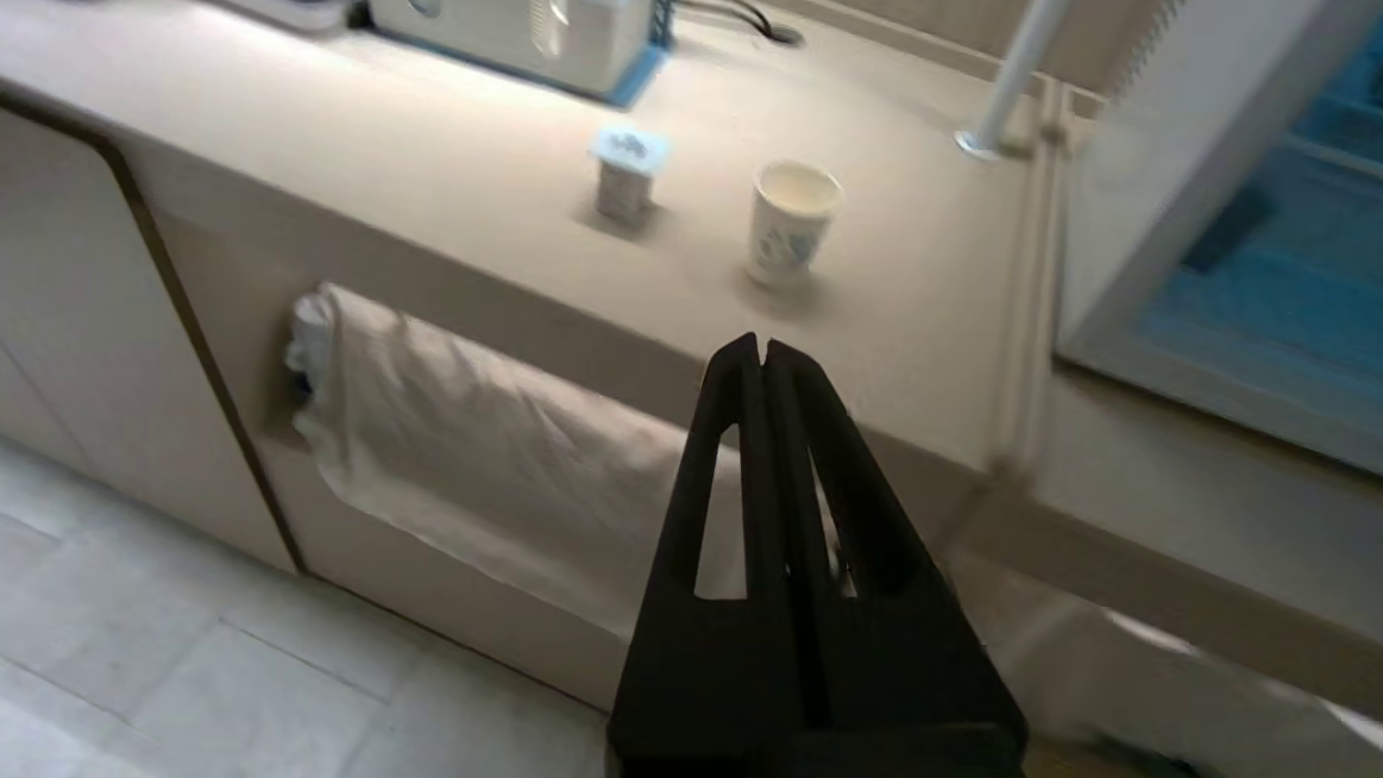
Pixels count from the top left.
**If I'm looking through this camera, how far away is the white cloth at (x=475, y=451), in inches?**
39.4 in

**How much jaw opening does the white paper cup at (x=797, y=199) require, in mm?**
59 mm

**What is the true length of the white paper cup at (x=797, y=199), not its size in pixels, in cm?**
9.7 cm

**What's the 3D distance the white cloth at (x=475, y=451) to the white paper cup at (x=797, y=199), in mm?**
569 mm

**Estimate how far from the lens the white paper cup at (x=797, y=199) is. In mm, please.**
633 mm

